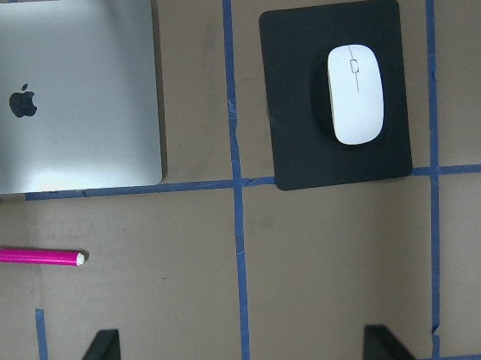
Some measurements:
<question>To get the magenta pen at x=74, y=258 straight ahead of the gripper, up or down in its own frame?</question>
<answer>down</answer>
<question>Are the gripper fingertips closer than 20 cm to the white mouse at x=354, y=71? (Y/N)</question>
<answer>N</answer>
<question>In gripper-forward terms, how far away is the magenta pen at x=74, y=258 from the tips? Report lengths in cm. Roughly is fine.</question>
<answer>30</answer>
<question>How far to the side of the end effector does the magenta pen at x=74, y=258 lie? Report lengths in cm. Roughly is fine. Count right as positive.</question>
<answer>-17</answer>
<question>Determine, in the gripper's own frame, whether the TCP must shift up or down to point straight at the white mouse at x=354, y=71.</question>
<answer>up</answer>
